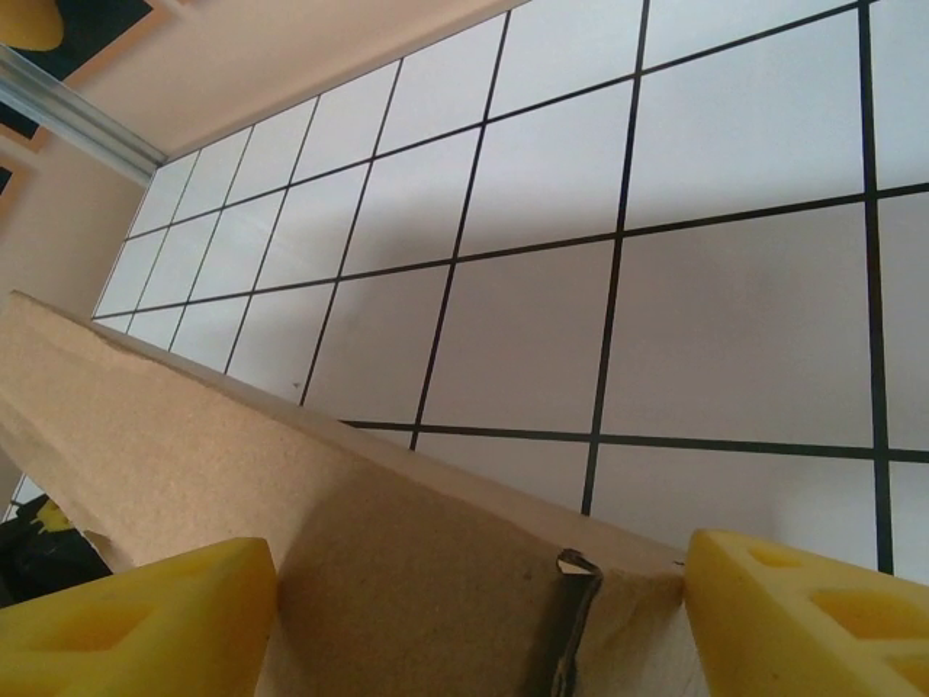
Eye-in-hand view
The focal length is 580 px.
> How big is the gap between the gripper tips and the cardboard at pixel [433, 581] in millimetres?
16 mm
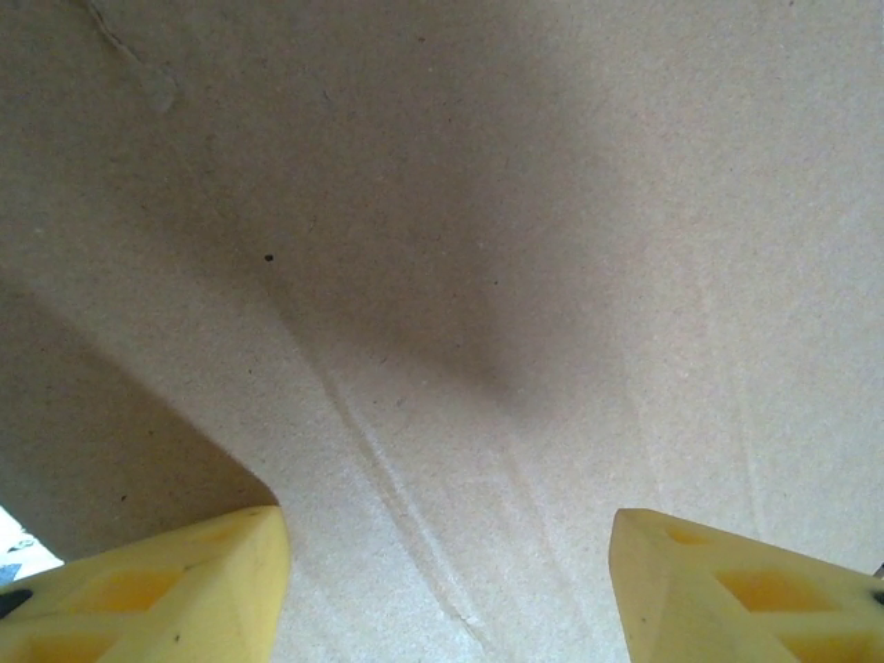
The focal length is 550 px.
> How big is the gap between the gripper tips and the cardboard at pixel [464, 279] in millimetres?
44 mm
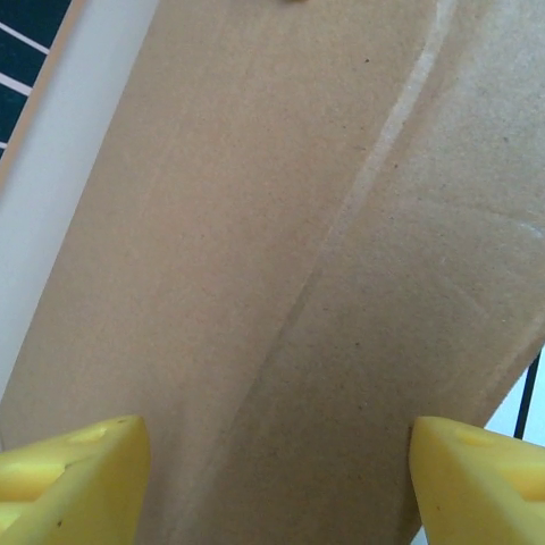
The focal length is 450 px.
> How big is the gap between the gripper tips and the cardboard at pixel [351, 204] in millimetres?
53 mm
